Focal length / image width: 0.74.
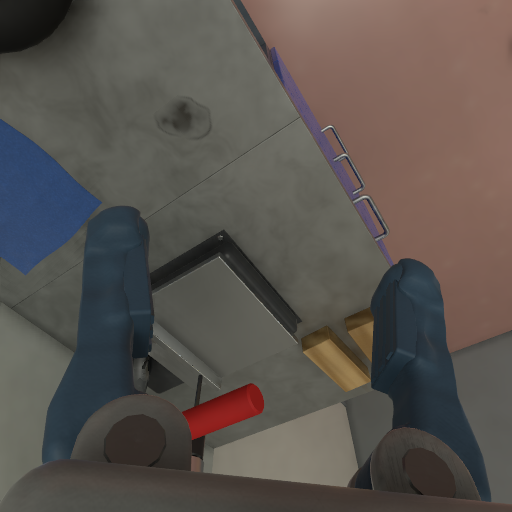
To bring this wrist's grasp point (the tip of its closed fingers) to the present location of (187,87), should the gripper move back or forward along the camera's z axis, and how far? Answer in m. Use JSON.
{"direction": "forward", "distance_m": 0.420}

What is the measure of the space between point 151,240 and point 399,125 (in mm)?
1165

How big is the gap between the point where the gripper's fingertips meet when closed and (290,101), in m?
0.488

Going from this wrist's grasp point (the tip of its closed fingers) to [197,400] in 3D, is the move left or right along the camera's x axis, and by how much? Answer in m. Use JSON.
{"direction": "left", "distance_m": 0.097}

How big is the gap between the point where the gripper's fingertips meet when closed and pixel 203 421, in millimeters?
339

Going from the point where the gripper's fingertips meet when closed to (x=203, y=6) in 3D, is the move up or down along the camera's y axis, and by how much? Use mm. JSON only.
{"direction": "up", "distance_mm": 317}

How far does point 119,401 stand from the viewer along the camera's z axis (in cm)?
6.5

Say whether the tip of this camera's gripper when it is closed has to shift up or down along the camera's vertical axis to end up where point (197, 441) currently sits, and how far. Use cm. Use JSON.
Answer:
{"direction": "down", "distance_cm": 26.4}

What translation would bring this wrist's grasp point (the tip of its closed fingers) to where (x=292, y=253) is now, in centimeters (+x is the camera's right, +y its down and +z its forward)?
(6.4, -0.6, 58.9)

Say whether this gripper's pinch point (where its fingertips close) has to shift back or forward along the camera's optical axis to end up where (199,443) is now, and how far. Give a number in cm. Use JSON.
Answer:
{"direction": "forward", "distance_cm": 42.8}

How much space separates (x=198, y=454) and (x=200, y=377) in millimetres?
136

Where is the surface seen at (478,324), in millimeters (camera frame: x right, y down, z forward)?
(1214, 374, 2101)

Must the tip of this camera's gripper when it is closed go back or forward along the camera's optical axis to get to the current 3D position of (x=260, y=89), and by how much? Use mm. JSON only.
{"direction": "forward", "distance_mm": 421}

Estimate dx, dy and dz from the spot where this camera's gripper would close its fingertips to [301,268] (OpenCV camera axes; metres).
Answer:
(0.083, 0.022, 0.610)

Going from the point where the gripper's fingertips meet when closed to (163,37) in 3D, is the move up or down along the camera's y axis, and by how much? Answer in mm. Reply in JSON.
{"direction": "up", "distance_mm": 289}

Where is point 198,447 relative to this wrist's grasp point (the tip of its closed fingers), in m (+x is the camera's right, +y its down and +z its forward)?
(-0.085, 0.270, 0.423)

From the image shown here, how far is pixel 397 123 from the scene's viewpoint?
146.3 cm

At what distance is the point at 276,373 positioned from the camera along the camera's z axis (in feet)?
3.016

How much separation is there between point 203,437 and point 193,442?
20mm

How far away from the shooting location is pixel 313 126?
3.189 ft
